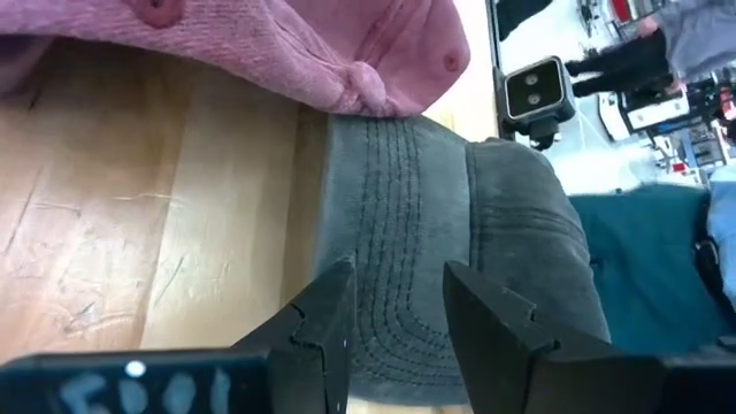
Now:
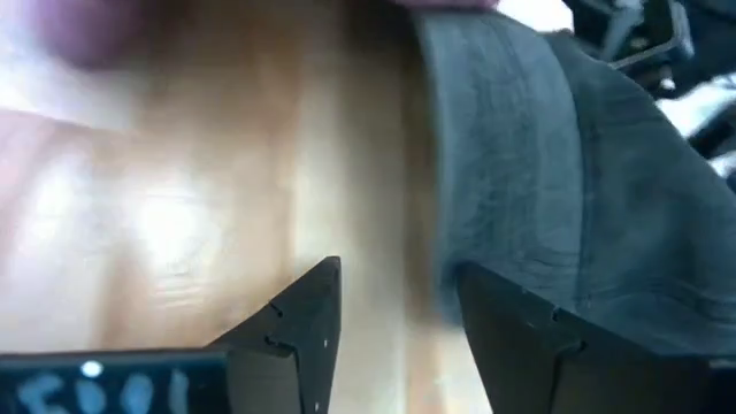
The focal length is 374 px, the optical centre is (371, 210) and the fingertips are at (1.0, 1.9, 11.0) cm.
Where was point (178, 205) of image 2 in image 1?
[40, 210]
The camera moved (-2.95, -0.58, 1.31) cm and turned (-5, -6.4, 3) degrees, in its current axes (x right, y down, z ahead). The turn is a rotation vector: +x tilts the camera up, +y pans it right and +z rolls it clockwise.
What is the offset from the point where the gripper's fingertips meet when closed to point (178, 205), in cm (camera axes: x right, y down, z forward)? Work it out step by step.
Match in image 1: (40, 210)
Lens distortion: small
Corrected for the turn = (40, 210) rotated by (5, 6.4, -3) degrees = (107, 194)
Parallax in x = 107 - 178 = -71 px
Pixels from centre = 107 - 371 = -264 px
Depth = (focal length * move right - pixels from centre * move ahead) / parallax = (374 * (-2.95) - (-264) * 1.31) / (-71) = (-1103.3 - (-345.84)) / (-71) = -757.46 / (-71) = 10.7 cm
Right of the camera = (x - centre x) * depth / focal length = (178 - 371) * 10.7 / 374 = -5.5 cm
Down from the camera = (y - centre y) * depth / focal length = (205 - 210) * 10.7 / 374 = -0.1 cm
Offset = (right, down, depth) - fingertips = (-5.5, -0.1, 10.7) - (1.0, 1.9, 11.0) = (-6.5, -2.0, -0.3) cm
If I closed now, would that point be between the fingertips? no
